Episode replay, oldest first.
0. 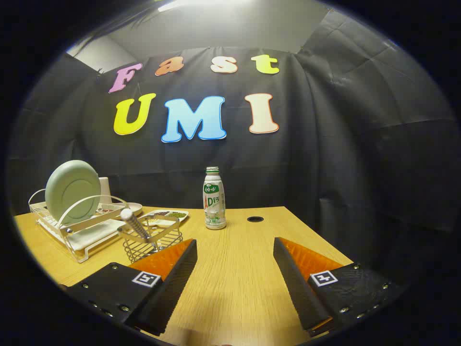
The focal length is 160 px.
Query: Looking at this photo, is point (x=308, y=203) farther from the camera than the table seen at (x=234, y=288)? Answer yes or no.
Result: Yes.
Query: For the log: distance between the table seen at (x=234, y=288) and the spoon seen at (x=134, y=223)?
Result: Straight line: 16.6 cm.
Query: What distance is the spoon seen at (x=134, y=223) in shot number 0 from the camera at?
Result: Approximately 15.0 cm.
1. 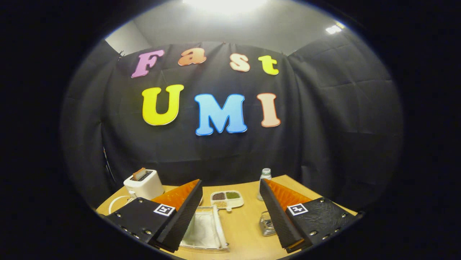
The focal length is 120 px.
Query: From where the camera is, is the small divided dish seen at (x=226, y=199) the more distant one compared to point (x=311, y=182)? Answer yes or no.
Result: No.
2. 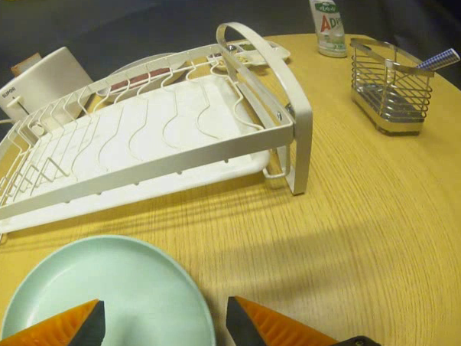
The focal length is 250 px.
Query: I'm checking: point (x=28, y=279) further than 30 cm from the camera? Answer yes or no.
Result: No.
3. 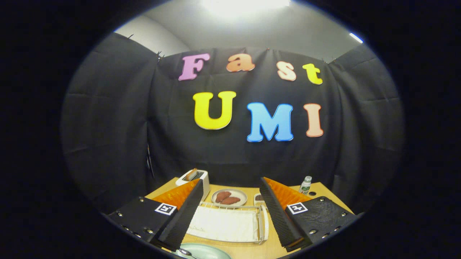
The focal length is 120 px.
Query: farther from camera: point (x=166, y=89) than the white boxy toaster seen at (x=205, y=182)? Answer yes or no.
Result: Yes.
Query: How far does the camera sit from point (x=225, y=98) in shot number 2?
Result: I'd say 34.1 cm.
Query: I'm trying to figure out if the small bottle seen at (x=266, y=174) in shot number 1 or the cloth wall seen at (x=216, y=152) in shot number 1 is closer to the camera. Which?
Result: The nearer one is the small bottle.
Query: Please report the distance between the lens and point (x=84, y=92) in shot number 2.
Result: Point (x=84, y=92) in shot number 2 sits about 32.2 cm away.
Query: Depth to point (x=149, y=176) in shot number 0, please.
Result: Close to 75.7 cm.
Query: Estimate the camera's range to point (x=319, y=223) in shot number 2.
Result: That's 18.1 cm.
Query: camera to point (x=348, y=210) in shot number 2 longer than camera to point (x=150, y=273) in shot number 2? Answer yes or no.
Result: Yes.
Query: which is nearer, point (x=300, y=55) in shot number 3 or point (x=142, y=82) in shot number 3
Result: Point (x=142, y=82) in shot number 3 is the nearer one.
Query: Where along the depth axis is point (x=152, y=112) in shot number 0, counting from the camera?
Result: Approximately 79.9 cm.
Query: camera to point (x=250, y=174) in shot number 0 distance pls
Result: 78.3 cm, roughly.
